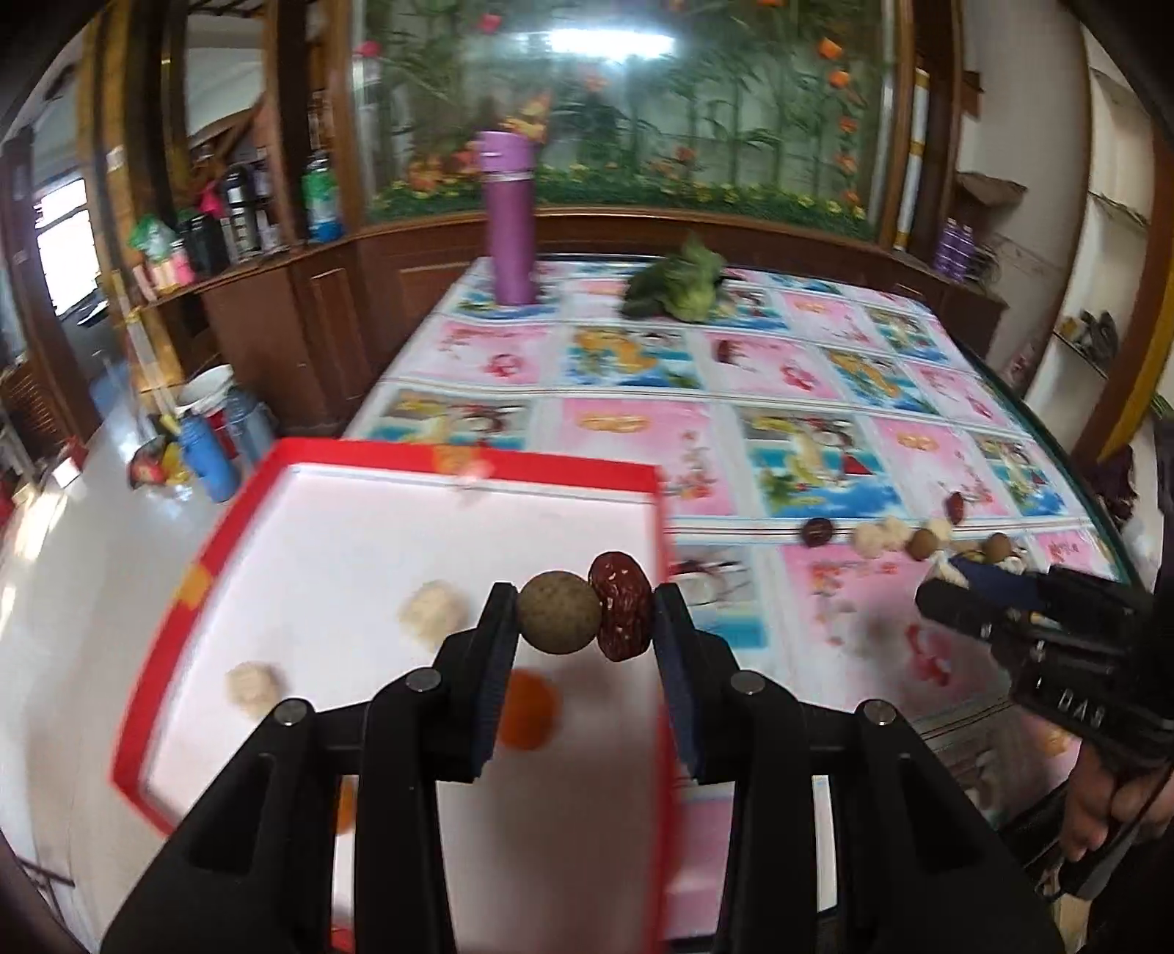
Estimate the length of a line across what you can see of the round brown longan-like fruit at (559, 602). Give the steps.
Physical size ≈ 2.3 cm
Edges: (559, 570), (559, 654)
Size in the image = 654 - 570 = 84 px
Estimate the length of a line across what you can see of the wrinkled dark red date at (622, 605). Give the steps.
Physical size ≈ 3.0 cm
Edges: (614, 551), (631, 657)
Size in the image = √((631 - 614)² + (657 - 551)²) = 107 px
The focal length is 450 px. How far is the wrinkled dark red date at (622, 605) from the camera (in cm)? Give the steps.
Distance from the camera = focal length · physical size / size in the image = 450 · 3.0 / 107 = 12.6 cm
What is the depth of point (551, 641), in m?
0.111
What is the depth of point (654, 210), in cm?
116.2
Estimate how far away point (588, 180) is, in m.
1.157
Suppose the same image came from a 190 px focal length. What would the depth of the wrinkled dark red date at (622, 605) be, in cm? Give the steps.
Distance from the camera = focal length · physical size / size in the image = 190 · 3.0 / 107 = 5.3 cm
